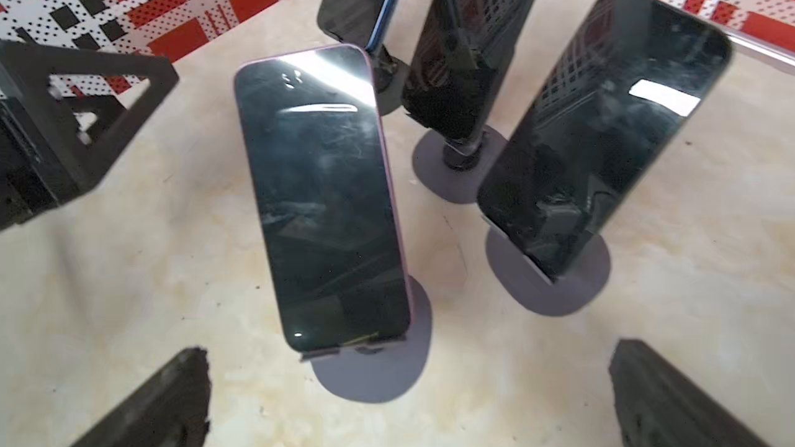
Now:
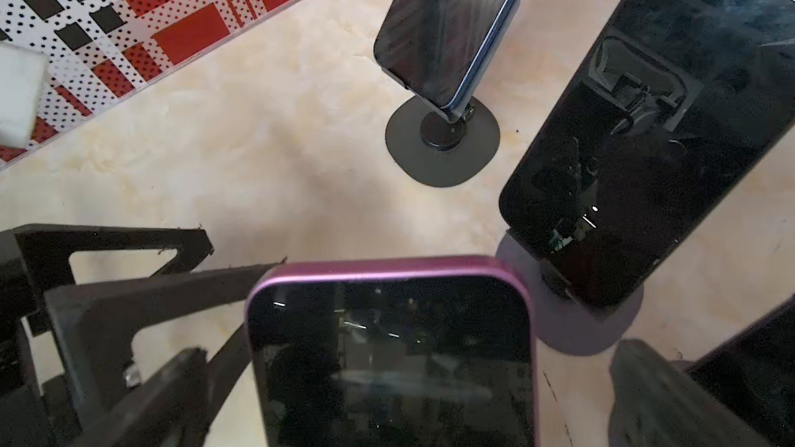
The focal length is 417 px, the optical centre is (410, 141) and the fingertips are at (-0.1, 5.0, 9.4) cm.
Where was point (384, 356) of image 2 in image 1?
[304, 97]
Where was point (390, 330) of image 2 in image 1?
[300, 84]
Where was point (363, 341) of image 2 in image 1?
[292, 87]
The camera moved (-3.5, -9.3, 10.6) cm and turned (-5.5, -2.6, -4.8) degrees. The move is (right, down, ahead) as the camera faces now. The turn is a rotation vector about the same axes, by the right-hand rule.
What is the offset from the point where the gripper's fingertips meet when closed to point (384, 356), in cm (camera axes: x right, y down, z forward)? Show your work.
Match in image 1: (304, 97)
Lens distortion: small
With the camera's turn undone = (304, 97) rotated by (5.5, 2.6, 4.8) degrees = (328, 49)
Disparity in y = 49 - 356 = -307 px
Pixels from centre = 49 - 141 = -92 px
Depth = (focal length * move down - pixels from centre * move ahead) / disparity = (417 * (-9.3) - (-92) * 10.6) / (-307) = (-3878.1 - (-975.2)) / (-307) = -2902.9 / (-307) = 9.5 cm
Right of the camera: about -0.6 cm
Down from the camera: about 4.6 cm
From the fingertips = (right, down, depth) - fingertips = (-0.6, 4.6, 9.5) - (-0.1, 5.0, 9.4) = (-0.5, -0.4, 0.1) cm
Between the fingers? yes
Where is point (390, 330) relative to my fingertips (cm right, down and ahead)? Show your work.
Match in image 1: (300, 84)
Lens distortion: small
With the camera's turn undone = (300, 84) rotated by (5.5, 2.6, 4.8) degrees = (325, 35)
Disparity in y = 35 - 330 = -295 px
Pixels from centre = 35 - 141 = -106 px
Depth = (focal length * move down - pixels from centre * move ahead) / disparity = (417 * (-9.3) - (-106) * 10.6) / (-295) = (-3878.1 - (-1123.6)) / (-295) = -2754.5 / (-295) = 9.3 cm
Right of the camera: about -0.5 cm
Down from the camera: about 4.0 cm
From the fingertips = (right, down, depth) - fingertips = (-0.5, 4.0, 9.3) - (-0.1, 5.0, 9.4) = (-0.4, -1.0, -0.1) cm
Between the fingers? yes
